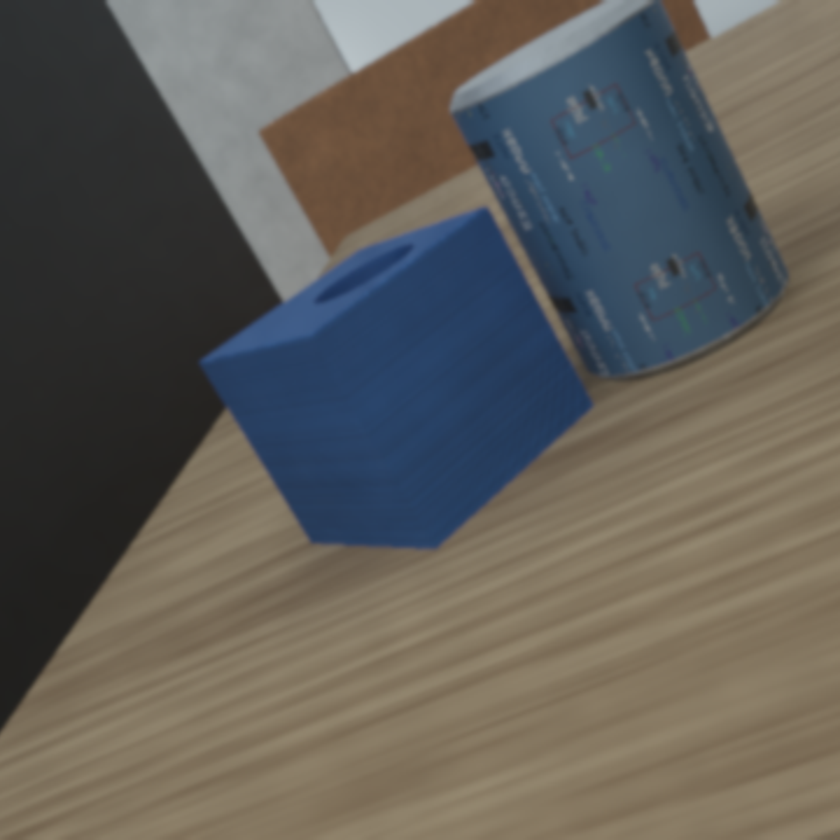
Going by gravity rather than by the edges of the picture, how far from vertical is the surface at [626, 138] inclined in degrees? 0 degrees
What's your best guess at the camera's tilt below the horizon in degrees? 16 degrees
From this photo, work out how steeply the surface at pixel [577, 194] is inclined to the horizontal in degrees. 90 degrees
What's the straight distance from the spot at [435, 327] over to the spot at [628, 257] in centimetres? 6.5 cm
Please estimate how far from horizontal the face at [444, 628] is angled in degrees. 0 degrees
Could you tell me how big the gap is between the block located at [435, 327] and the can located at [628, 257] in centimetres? 1.1 cm
